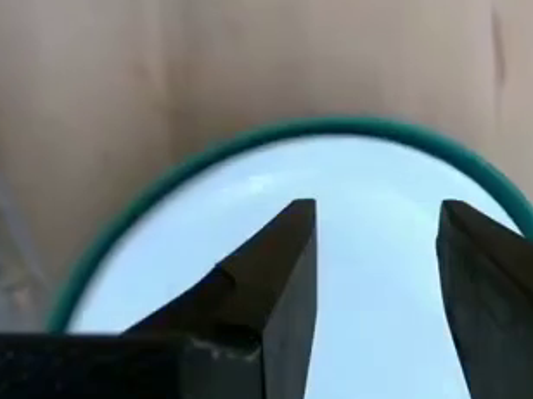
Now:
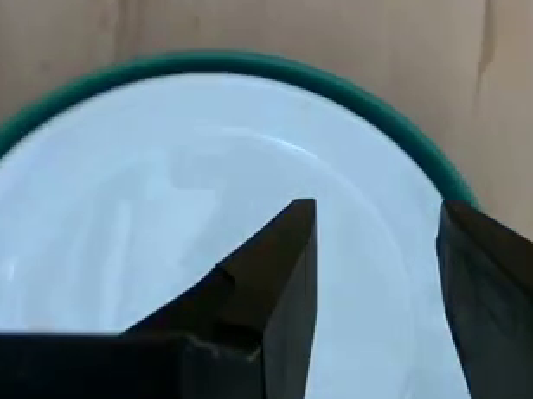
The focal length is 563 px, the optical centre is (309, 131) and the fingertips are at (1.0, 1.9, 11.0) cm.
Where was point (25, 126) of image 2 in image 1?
[122, 224]
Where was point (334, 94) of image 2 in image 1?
[394, 135]
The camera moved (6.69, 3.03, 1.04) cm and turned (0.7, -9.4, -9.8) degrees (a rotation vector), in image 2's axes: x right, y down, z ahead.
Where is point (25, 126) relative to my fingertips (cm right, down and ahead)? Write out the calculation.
In image 1: (122, 224)
Lens distortion: small
With the camera's turn undone = (122, 224) rotated by (-0.7, 9.4, 9.8) degrees = (207, 203)
Disparity in x = 207 − 25 = 182 px
Pixels from centre = 207 − 309 = -102 px
Depth = (focal length × move right − pixels from centre × move ahead) ÷ disparity = (563 × 6.69 − (-102) × 1.04) ÷ 182 = (3766.47 − (-106.08)) ÷ 182 = 3872.55 ÷ 182 = 21.3 cm
Right of the camera ≈ -10.9 cm
Down from the camera ≈ -0.2 cm
From the fingertips = (right, down, depth) − fingertips = (-10.9, -0.2, 21.3) − (1.0, 1.9, 11.0) = (-11.9, -2.1, 10.3) cm
Is that point where the fingertips would close? no
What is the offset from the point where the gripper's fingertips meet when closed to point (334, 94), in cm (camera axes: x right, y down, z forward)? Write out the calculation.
In image 1: (394, 135)
Lens distortion: small
With the camera's turn undone = (394, 135) rotated by (-0.7, 9.4, 9.8) degrees = (489, 165)
Disparity in x = 489 − 334 = 155 px
Pixels from centre = 489 − 309 = 180 px
Depth = (focal length × move right − pixels from centre × move ahead) ÷ disparity = (563 × 6.69 − 180 × 1.04) ÷ 155 = (3766.47 − 187.2) ÷ 155 = 3579.27 ÷ 155 = 23.1 cm
Right of the camera = (x − centre x) × depth ÷ focal length = (334 − 309) × 23.1 ÷ 563 = 1.0 cm
Down from the camera = (y − centre y) × depth ÷ focal length = (94 − 131) × 23.1 ÷ 563 = -1.5 cm
From the fingertips = (right, down, depth) − fingertips = (1.0, -1.5, 23.1) − (1.0, 1.9, 11.0) = (0.0, -3.4, 12.1) cm
Is that point where the fingertips would close? no
